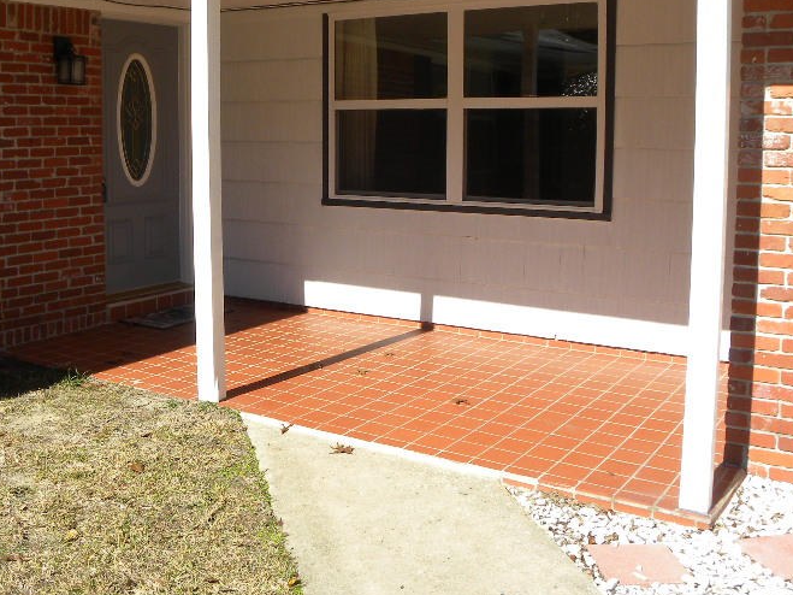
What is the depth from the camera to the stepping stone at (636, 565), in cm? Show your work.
Edges: (595, 564), (682, 565)
Actual span across the line of sight ≈ 29.8 cm
Span in pixels = √((682 - 595)² + (565 - 564)²) = 87 px
Focal length ≈ 930 px
Depth = focal length × actual span / span in pixels = 930 × 29.8 / 87 = 318.6 cm
